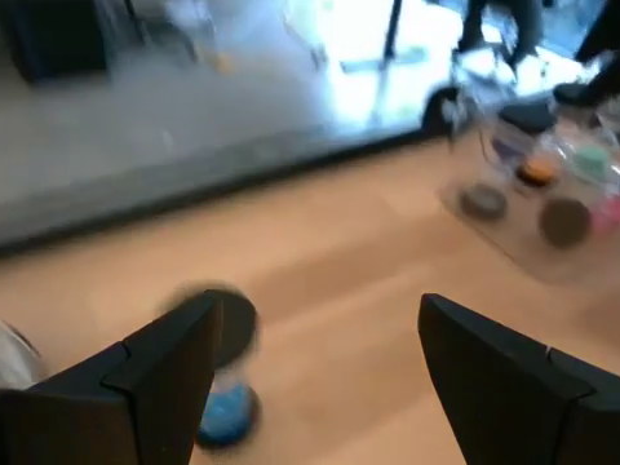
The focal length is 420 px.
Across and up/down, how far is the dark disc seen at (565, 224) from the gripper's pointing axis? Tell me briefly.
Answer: The gripper should go 243 mm right and 60 mm down.
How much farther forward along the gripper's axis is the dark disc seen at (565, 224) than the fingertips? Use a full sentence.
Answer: The approach-axis offset between the TCP and the dark disc seen at (565, 224) is 257 mm.
